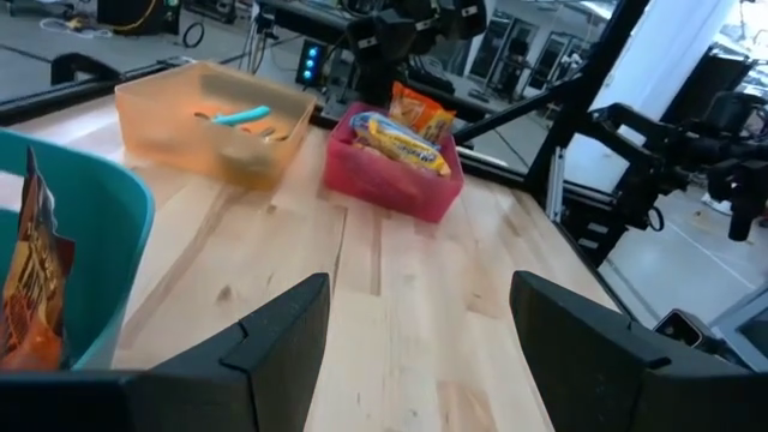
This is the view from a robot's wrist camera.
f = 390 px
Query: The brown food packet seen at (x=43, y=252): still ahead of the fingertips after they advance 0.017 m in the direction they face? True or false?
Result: True
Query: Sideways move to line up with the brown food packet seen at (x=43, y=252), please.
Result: About 0.145 m to the left.
